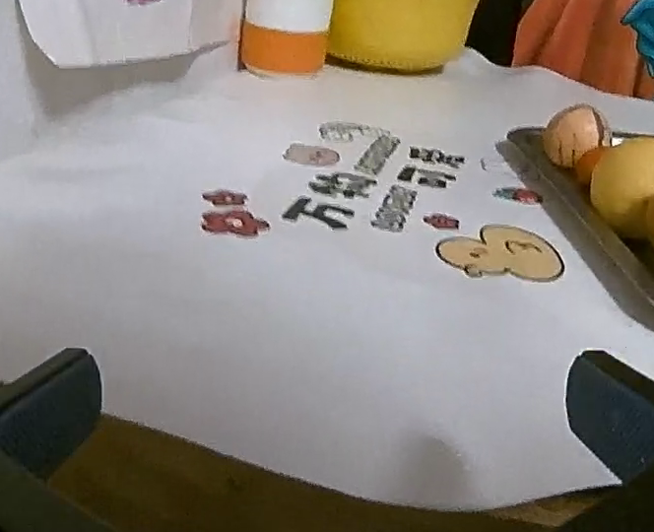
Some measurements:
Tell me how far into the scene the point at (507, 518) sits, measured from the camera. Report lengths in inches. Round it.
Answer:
It's roughly 7 inches from the lens.
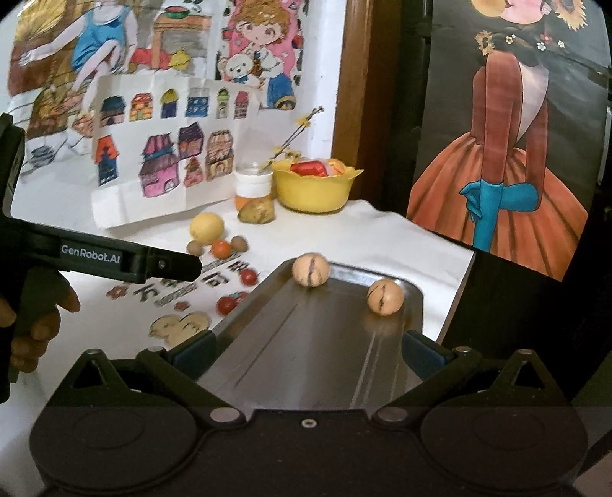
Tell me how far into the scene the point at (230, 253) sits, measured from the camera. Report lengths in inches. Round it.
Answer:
It's roughly 17 inches from the lens.
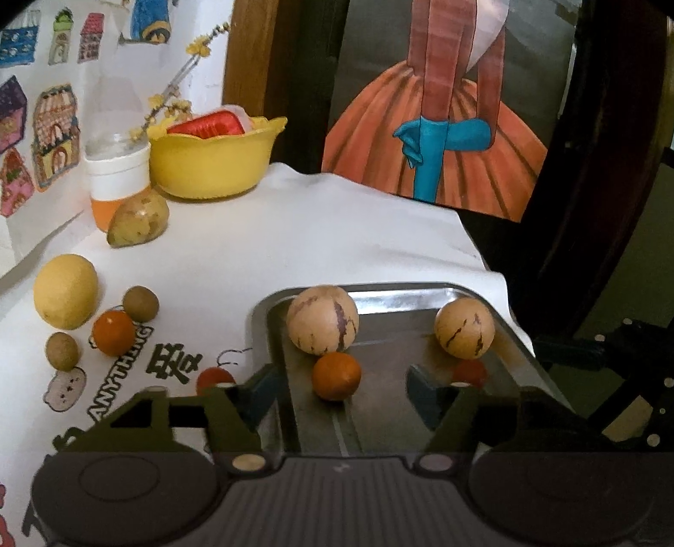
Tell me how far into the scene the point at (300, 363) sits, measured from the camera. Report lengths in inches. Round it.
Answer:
It's roughly 8 inches from the lens.
